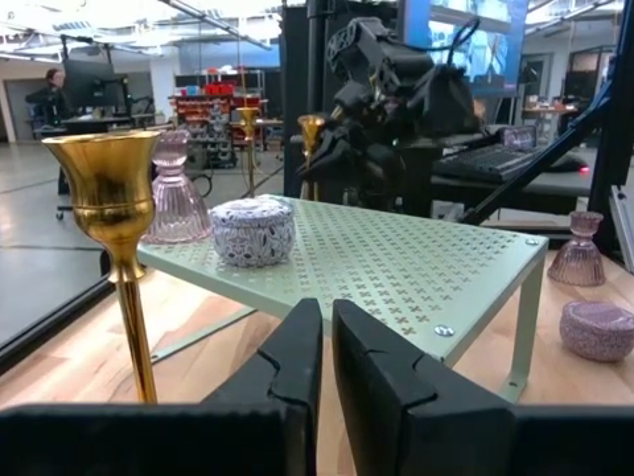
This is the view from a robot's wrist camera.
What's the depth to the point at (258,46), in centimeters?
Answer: 429.6 cm
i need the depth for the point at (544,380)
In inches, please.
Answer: 16.0 in
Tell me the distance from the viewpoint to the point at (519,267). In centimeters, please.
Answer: 29.2 cm
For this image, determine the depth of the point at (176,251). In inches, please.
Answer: 13.5 in
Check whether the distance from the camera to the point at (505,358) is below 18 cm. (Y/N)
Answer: N
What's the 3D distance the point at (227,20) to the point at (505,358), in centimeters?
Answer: 456.1 cm
